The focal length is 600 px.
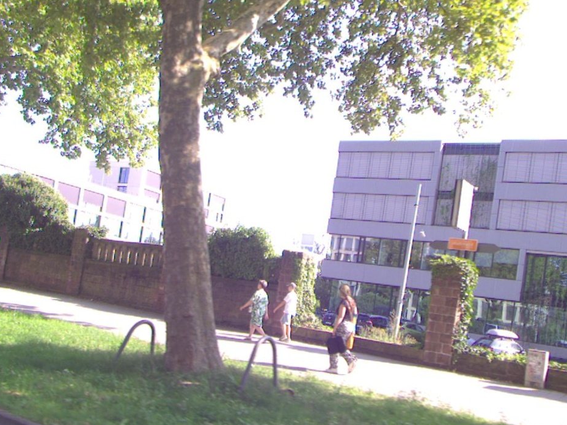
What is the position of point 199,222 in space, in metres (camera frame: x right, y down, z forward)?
(-1.13, 0.14, 8.18)

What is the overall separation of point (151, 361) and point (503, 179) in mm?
45712

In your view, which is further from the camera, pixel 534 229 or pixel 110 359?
pixel 534 229

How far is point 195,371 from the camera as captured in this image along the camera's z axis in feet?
25.0

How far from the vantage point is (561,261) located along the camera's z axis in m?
45.2

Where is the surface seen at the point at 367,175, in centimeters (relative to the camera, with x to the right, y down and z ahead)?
(769, -315, 5557)

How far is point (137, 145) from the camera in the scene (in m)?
23.6

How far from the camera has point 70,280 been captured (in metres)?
22.7

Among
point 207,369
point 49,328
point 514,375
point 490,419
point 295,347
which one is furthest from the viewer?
point 295,347

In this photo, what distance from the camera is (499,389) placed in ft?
40.1

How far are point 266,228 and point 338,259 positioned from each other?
36832mm

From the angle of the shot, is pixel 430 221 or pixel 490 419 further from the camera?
pixel 430 221

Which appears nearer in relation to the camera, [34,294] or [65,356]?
[65,356]

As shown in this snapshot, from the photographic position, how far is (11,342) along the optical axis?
9105 millimetres

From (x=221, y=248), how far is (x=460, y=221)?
7.55m

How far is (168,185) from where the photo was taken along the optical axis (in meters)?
8.19

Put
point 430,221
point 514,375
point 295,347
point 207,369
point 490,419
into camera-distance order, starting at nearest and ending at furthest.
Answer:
point 207,369 < point 490,419 < point 514,375 < point 295,347 < point 430,221

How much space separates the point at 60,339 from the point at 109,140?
1450 centimetres

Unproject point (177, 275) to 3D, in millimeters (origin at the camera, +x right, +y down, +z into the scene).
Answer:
(-1402, 801, 7958)

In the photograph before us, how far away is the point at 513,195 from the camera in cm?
4818

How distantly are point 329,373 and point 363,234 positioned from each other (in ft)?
144

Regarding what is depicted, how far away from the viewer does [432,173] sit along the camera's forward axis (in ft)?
171

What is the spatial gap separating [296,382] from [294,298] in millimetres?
7535
